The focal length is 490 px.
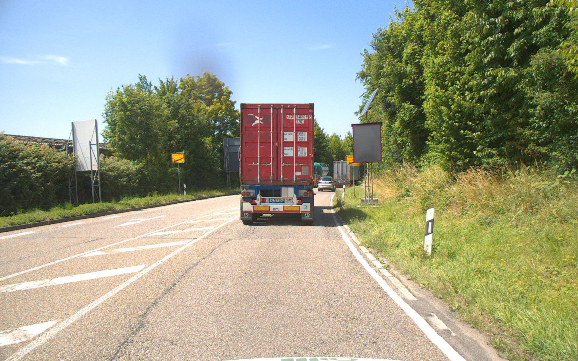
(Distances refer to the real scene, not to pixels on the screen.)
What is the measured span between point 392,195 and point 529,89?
11.7m

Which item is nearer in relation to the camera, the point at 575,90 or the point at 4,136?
the point at 575,90

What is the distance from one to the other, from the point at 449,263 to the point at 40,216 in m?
14.0

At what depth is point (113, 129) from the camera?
33.8 m

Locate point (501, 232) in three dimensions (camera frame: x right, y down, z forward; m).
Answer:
(4.36, 1.09, 10.21)

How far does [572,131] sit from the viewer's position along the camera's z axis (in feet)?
35.8

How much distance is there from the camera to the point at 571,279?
6.70 metres

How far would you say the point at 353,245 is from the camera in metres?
11.2

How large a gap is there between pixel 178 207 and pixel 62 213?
869 cm

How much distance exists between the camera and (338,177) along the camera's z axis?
237 feet

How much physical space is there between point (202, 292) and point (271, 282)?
39.6 inches

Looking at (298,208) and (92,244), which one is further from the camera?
(298,208)

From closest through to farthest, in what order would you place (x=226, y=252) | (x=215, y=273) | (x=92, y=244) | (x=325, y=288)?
(x=325, y=288)
(x=215, y=273)
(x=226, y=252)
(x=92, y=244)

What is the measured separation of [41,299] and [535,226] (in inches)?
326

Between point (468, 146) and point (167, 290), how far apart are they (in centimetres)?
1155

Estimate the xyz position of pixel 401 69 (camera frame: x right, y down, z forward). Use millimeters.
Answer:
(5424, -5180, 24443)

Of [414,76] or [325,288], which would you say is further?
[414,76]

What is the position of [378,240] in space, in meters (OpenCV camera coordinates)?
(1.91, 1.34, 10.91)

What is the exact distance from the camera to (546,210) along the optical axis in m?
9.21

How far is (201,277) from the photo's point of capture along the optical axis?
7.43 meters

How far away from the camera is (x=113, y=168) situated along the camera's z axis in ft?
91.6

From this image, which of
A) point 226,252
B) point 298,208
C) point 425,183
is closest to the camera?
point 226,252

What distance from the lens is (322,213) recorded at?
843 inches
